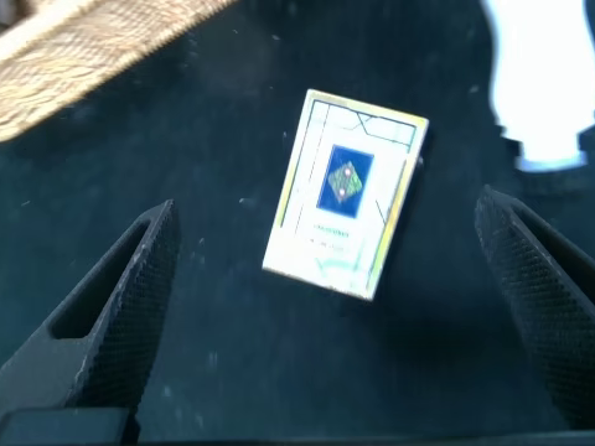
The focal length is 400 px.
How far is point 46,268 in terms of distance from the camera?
0.254 m

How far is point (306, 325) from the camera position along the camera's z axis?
0.236m

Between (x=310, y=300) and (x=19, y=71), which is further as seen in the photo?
(x=310, y=300)

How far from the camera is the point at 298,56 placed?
216 mm

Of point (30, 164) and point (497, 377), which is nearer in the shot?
point (497, 377)

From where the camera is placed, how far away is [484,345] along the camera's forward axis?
8.77 inches

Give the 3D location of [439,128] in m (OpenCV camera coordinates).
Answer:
(0.075, -0.050, 0.212)

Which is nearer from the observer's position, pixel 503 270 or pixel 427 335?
pixel 503 270

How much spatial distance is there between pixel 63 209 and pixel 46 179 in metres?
0.022

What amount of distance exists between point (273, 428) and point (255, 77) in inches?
8.25

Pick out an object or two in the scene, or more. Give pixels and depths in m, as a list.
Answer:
- card box [345, 196]: 0.205 m

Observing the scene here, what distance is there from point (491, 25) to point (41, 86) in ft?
0.765

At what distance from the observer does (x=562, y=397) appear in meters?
0.085

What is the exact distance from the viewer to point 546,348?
0.294ft

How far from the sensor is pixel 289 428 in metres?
0.246

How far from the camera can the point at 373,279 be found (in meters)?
0.209

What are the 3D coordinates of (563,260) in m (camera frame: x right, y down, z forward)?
(0.061, 0.009, 0.092)

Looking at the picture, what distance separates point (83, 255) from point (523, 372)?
0.881 feet
